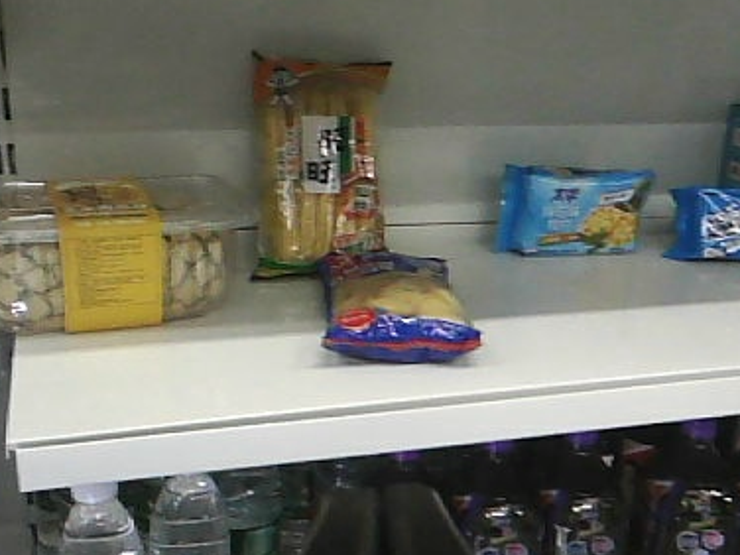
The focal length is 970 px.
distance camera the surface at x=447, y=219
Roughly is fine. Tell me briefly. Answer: Maybe 1.02 m.
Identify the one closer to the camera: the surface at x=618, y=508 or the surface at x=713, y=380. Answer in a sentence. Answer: The surface at x=713, y=380 is the nearer one.
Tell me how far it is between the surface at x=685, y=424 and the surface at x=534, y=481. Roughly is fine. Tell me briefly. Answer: approx 0.15 m
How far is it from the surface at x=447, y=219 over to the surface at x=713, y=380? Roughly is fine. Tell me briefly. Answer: Roughly 0.37 m in a straight line.
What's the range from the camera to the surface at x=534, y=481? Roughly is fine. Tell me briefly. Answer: Roughly 0.86 m from the viewpoint.
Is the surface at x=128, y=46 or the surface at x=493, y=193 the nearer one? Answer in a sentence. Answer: The closer one is the surface at x=128, y=46.
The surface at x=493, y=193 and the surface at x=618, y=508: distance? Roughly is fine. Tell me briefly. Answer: Looks like 0.35 m.
